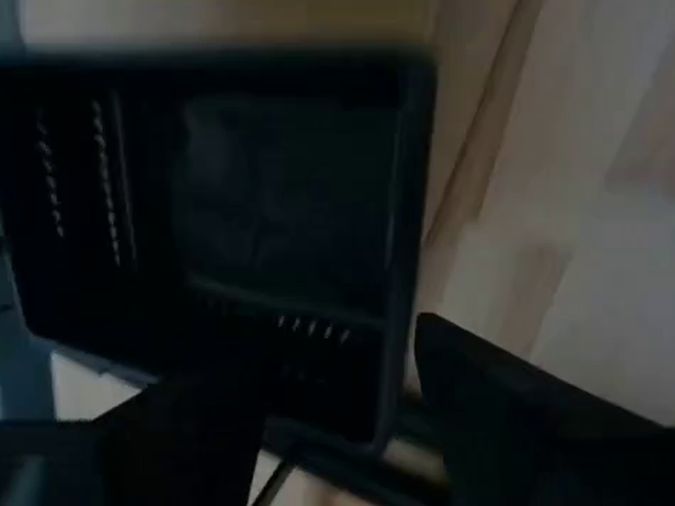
Input: hey which is further back, pixel [562, 203] or pixel [37, 449]
Output: Measured from the camera, the farther of pixel [562, 203] and pixel [37, 449] is pixel [562, 203].
Input: Where along the depth axis is pixel [454, 84], counting from the camera? No need to be exact.
Output: The picture puts pixel [454, 84] at a depth of 197 millimetres.
Input: For the log: distance between the black slatted basket at [220, 211] and pixel [562, 203]? No need to be exact.
Output: Straight-line distance, the black slatted basket at [220, 211] to pixel [562, 203]: 160 millimetres.
Input: Is pixel [219, 297] farther from the camera than pixel [333, 155], or is it the other way around?
Output: From the camera's viewpoint, the farther of pixel [219, 297] and pixel [333, 155] is pixel [219, 297].
